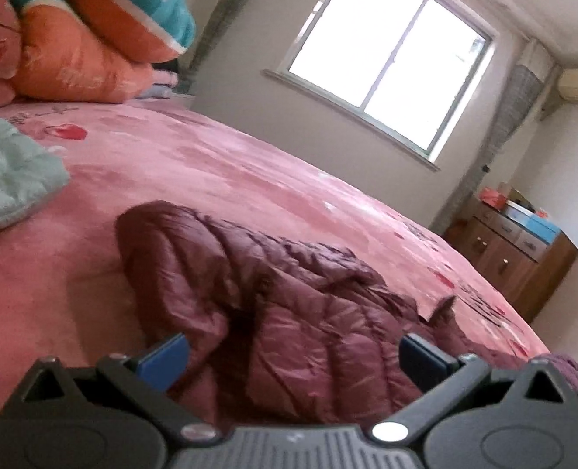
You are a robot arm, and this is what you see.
Q: Point (x=149, y=102) — depth? A rough figure will do. Use a full sentence.
A: The camera's distance to point (x=149, y=102) comes out to 105 cm.
Q: Point (x=517, y=51) — depth? A rough figure will do. Use a full sentence.
A: The camera's distance to point (x=517, y=51) comes out to 193 cm.
Q: Point (x=120, y=26) — depth? A rough figure will do. Use a full sentence.
A: The camera's distance to point (x=120, y=26) comes out to 54 cm.
Q: Point (x=216, y=396) — depth? A rough figure will do. Use a full sentence.
A: The camera's distance to point (x=216, y=396) comes out to 18 cm.
Q: Point (x=523, y=169) — depth? A rough figure will do. Use a full sentence.
A: The camera's distance to point (x=523, y=169) comes out to 216 cm.
